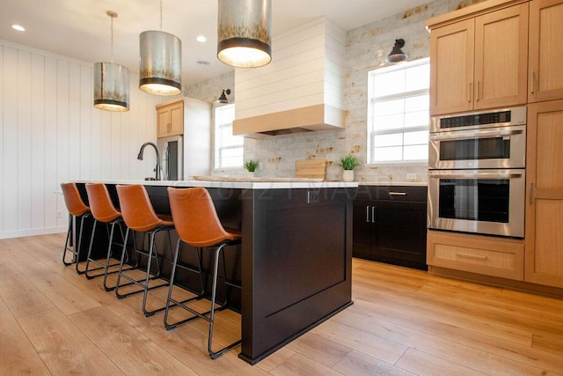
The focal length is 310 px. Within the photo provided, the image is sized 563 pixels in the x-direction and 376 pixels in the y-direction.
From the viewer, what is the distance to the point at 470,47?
2854 millimetres

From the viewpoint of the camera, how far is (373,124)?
4.15 m

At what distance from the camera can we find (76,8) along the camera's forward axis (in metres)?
3.84

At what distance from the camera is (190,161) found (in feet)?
20.0

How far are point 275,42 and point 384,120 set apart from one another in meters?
1.92

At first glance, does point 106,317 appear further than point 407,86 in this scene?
No

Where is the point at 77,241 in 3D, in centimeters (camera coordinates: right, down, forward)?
(-232, 61, 349)

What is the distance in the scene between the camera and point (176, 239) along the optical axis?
2.72m

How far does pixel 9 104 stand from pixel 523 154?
22.3ft

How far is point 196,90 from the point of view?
682cm

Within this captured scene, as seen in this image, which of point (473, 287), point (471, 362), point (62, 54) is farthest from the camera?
point (62, 54)

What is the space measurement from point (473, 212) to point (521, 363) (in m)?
1.52

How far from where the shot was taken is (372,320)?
2082mm

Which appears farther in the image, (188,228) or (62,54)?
(62,54)

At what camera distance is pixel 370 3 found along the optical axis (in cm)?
366

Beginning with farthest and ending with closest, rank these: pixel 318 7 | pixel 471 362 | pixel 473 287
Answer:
pixel 318 7
pixel 473 287
pixel 471 362

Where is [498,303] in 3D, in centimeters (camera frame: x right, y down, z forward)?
(170, 90, 241)

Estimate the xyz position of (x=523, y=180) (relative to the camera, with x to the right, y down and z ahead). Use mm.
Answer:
(2055, -67, 2600)

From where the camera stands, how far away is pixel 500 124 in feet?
8.89

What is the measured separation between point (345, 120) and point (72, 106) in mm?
4786

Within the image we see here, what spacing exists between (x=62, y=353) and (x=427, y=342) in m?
2.04

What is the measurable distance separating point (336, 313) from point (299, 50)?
3.41m

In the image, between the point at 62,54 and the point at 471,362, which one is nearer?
the point at 471,362
